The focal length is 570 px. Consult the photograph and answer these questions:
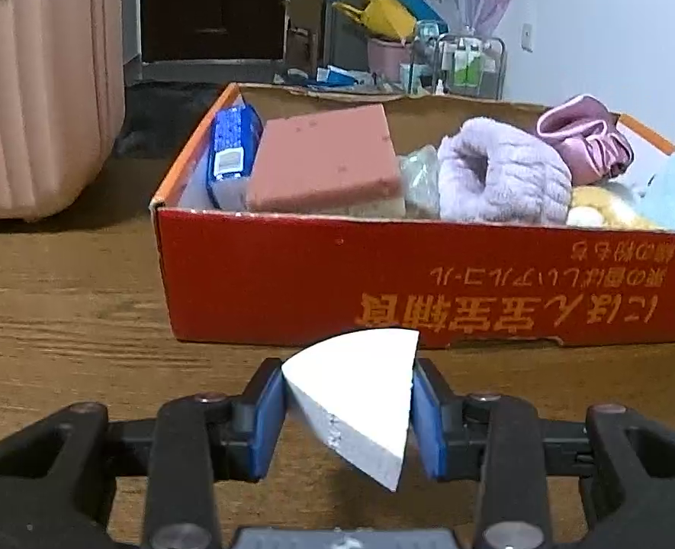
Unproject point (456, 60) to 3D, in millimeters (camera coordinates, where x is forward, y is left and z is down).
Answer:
(1700, -378, -675)

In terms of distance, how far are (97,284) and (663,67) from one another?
1.15 meters

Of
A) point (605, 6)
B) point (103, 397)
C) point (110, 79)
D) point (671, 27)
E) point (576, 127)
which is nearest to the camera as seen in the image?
point (103, 397)

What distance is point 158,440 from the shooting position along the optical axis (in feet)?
0.28

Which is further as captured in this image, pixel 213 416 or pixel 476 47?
pixel 476 47

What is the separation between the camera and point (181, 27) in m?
4.17

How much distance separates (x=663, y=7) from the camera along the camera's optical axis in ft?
3.13

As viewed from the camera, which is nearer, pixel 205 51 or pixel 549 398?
pixel 549 398

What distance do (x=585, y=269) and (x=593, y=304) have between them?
23mm

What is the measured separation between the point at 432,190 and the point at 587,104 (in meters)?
0.13

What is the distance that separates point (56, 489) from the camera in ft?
0.23

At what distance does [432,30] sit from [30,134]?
201.3 centimetres

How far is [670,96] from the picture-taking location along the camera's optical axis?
983 mm

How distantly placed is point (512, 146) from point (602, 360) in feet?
0.39

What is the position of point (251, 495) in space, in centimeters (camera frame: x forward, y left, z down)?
(19.3, 3.1, 7.9)

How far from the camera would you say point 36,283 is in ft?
0.96

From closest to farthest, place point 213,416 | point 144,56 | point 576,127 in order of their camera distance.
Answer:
point 213,416 → point 576,127 → point 144,56

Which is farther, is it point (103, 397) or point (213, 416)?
point (103, 397)

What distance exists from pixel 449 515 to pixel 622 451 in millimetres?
122

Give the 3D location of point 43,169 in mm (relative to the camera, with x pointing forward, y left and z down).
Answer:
(317, 183, -63)

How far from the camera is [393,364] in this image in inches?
5.50

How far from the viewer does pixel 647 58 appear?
3.419 feet

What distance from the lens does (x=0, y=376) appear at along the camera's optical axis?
229 mm
